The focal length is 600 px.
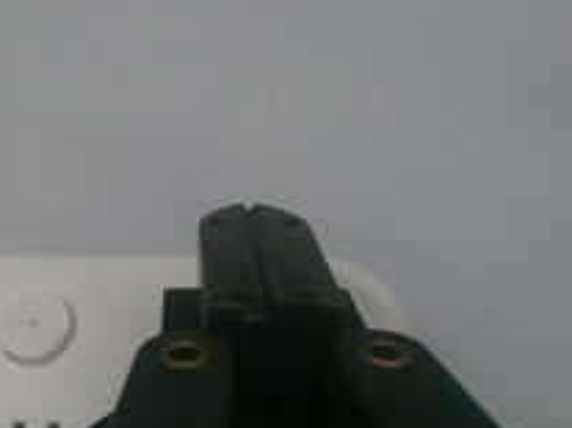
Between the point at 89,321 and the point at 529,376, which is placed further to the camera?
the point at 529,376

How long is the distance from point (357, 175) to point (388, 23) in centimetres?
7.1

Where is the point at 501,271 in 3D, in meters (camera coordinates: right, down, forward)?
(0.055, 0.015, 0.168)

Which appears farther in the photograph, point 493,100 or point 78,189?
point 493,100

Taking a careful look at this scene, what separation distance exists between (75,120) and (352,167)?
0.286ft

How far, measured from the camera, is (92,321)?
113 millimetres

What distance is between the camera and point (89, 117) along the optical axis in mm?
185

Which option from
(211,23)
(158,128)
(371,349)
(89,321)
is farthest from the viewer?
(211,23)

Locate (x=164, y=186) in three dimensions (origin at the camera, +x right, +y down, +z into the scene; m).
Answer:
(-0.036, -0.008, 0.173)

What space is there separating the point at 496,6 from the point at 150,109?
132 mm

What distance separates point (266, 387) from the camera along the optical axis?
74 mm

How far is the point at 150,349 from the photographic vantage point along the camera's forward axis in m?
0.069

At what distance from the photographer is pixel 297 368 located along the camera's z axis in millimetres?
74

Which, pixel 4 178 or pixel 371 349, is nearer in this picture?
pixel 371 349

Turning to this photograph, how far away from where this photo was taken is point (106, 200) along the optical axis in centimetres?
16.8

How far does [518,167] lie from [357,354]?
5.39 inches

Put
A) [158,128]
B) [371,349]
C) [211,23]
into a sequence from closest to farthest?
[371,349]
[158,128]
[211,23]

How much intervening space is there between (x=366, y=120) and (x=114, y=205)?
83mm

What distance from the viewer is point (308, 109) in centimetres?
19.5

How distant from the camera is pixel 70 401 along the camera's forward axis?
0.104m

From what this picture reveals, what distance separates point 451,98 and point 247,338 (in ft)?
0.499

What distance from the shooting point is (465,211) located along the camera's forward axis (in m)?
0.179

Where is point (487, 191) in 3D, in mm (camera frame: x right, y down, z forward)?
(56, -6, 183)
